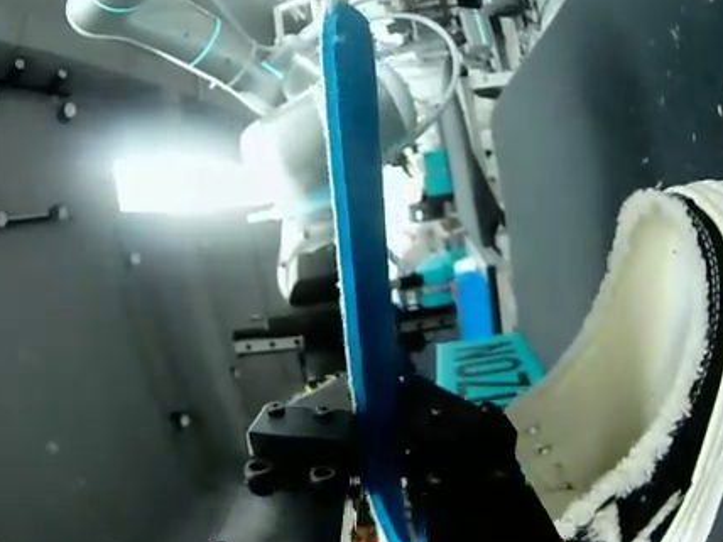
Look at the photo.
* **3D dist the spot at pixel (169,321) to the spot at pixel (152,129):** 1.66 meters.
* **the spot at pixel (235,406) observed depth:** 3.56 meters.
* **nearer of the spot at pixel (247,243) and the spot at pixel (429,154):** The spot at pixel (429,154).
* **the spot at pixel (538,76) camera depth:** 0.28 meters.
